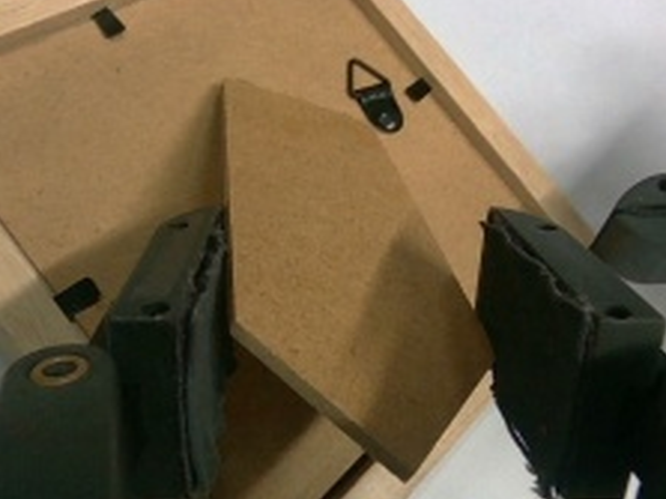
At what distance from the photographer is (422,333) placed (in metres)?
0.09

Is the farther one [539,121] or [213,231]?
[539,121]

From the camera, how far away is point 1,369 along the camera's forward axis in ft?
0.40

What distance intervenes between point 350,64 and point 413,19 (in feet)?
0.07

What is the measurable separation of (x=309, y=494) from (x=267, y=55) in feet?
0.30

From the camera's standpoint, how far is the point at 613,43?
0.25 m

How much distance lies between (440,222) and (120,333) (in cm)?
8.8

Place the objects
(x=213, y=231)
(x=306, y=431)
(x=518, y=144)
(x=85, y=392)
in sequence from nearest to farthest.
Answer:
(x=85, y=392)
(x=213, y=231)
(x=306, y=431)
(x=518, y=144)

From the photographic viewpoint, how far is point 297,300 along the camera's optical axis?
82mm

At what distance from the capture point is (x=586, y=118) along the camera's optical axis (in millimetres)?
227

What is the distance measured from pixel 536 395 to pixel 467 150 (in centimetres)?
8.8

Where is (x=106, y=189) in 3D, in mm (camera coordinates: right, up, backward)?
(-42, 11, -116)

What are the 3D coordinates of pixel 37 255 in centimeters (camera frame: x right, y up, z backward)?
(-5.0, -0.1, -10.7)

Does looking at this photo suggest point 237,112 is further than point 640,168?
No

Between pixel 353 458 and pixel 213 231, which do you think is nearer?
pixel 213 231

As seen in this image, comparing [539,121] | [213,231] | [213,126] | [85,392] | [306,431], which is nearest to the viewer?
[85,392]

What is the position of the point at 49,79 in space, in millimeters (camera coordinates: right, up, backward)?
(-54, 32, -118)

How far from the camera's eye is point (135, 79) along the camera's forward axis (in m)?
0.13

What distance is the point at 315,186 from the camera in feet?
0.34

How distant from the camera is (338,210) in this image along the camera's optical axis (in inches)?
3.94

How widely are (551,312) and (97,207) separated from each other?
3.10 inches

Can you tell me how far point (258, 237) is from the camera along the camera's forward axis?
8.8 cm

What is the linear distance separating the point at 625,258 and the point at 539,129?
7.7cm
